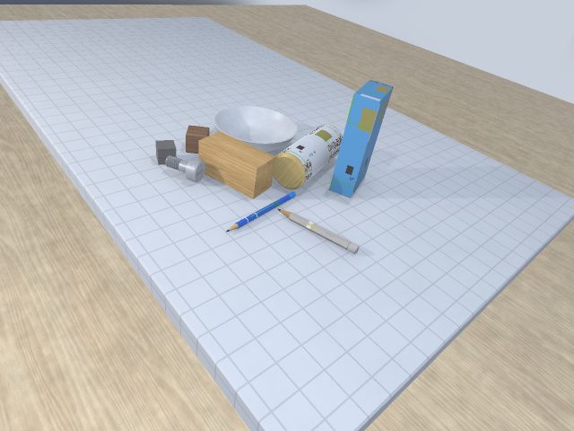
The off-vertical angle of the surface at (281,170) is 0°.
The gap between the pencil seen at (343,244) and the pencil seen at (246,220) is 0.5 cm.
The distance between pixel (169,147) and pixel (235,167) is 10.5 cm.
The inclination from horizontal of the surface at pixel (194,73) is 0°.
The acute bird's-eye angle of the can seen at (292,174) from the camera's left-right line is 60°.
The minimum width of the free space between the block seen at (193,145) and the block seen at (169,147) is 1.8 cm.
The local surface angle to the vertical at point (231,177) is 0°.
